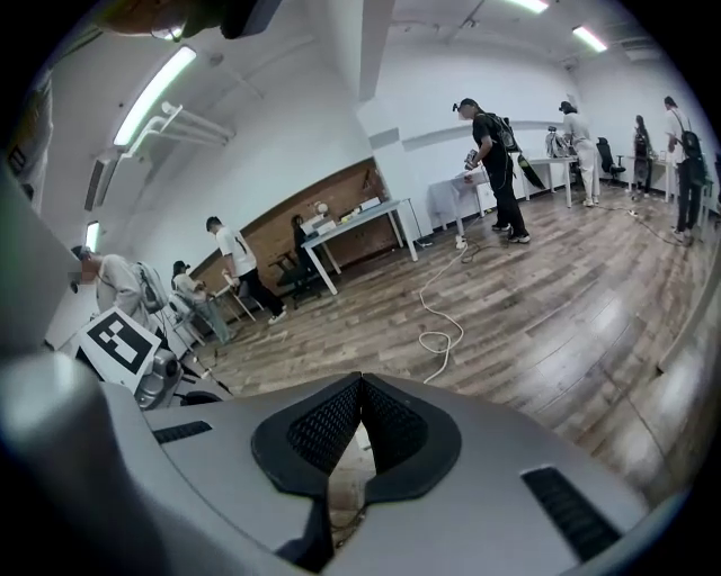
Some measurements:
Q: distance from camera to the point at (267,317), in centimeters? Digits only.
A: 241.2
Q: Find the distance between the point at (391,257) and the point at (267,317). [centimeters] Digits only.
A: 215.6
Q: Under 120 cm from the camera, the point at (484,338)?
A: Yes
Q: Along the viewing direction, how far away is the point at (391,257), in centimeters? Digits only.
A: 256.5
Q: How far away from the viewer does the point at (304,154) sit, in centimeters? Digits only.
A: 200.0
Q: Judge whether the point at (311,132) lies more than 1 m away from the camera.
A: Yes
